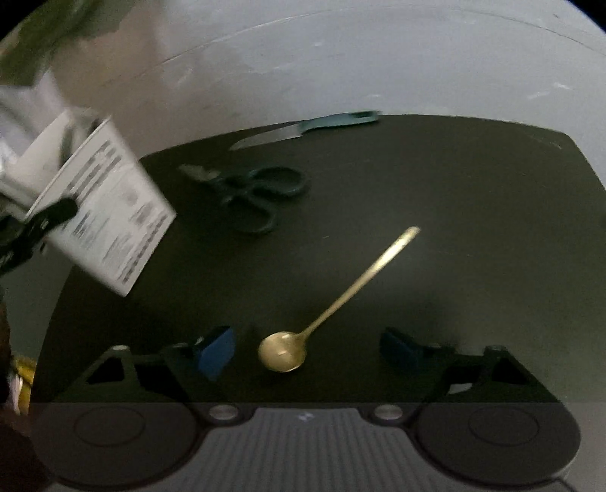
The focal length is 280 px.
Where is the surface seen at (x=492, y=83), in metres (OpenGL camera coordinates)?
(0.220, 0.209, -0.225)

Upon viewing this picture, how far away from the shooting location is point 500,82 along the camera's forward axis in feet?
0.719

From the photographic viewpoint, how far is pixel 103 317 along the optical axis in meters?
0.248

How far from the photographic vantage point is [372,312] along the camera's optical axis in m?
0.191

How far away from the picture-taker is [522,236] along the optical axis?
188 millimetres

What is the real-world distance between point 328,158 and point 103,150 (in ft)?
0.744

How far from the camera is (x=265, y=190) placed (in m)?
0.274

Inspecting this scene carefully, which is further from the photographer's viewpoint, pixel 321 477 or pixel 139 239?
pixel 139 239

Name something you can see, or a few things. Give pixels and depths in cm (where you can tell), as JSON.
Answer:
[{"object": "gold spoon", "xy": [282, 350]}, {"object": "teal handle", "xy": [303, 129], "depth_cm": 32.1}]

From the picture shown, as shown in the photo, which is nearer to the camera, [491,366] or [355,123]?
[491,366]

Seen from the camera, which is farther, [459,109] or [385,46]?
[459,109]

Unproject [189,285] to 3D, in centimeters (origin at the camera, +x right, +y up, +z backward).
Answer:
(-10.5, -2.2, -24.1)

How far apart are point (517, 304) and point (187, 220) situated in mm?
322

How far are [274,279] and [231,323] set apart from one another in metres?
0.049

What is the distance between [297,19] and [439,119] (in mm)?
204

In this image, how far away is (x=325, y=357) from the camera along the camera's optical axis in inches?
7.19

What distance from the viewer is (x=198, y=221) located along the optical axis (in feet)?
0.925

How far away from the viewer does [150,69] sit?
27.7 centimetres
